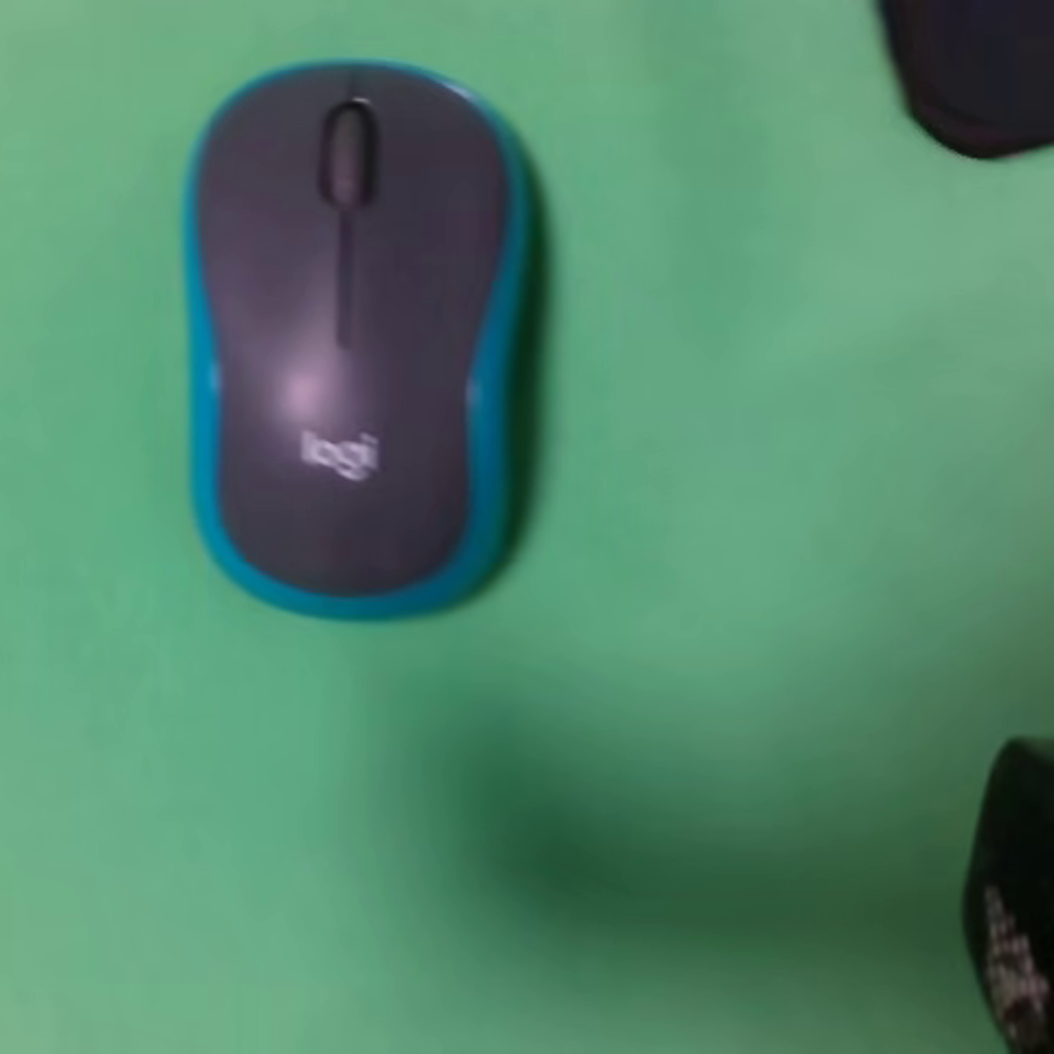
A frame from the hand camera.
**Question:** how big is the mouse located at column 359, row 203 lengthwise
Use centimeters.
**Answer:** 9.5 cm

**Question:** How wide does the mouse located at column 359, row 203 measure (centimeters)?
**Answer:** 5.4 cm

